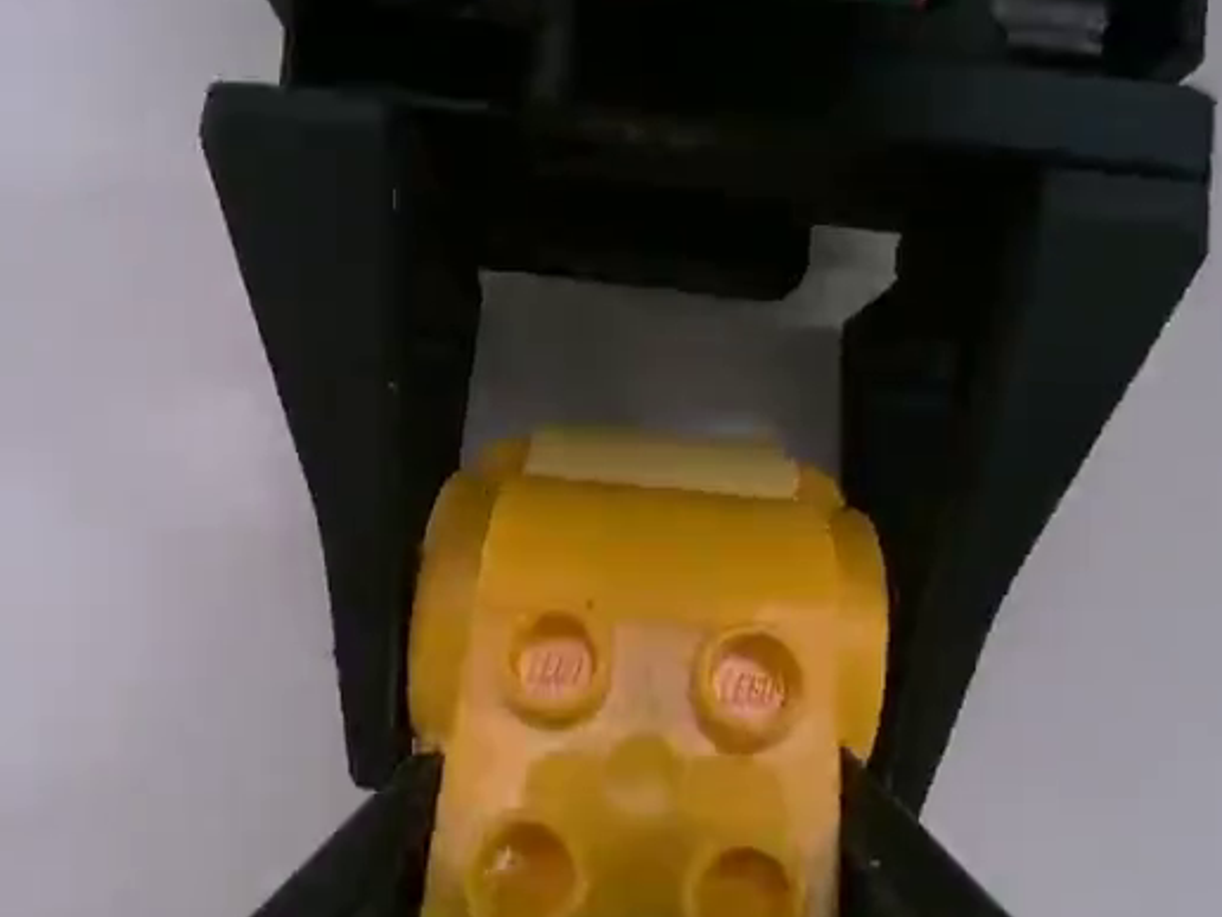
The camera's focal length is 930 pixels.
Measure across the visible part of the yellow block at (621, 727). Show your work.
Actual size ≈ 4.5 cm
Edge pixels: (415, 726), (872, 729)
Apparent size = sqrt((872 - 415)^2 + (729 - 726)^2) = 457 px
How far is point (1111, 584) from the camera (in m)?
0.14
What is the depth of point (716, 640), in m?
0.08
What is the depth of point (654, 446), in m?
0.10
